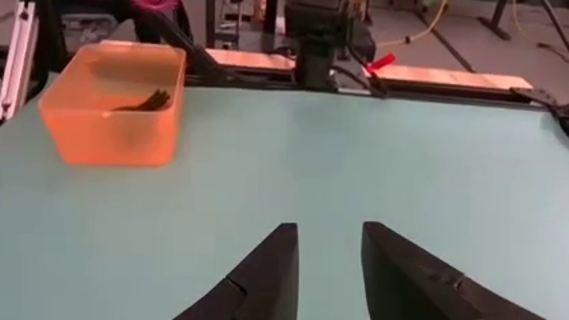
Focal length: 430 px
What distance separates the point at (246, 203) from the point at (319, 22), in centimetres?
26.7
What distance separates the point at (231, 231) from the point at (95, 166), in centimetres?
16.9
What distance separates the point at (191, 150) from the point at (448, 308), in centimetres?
43.9
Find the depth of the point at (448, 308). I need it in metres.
0.063
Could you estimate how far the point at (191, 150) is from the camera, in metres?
0.483
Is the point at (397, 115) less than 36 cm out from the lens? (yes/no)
No.
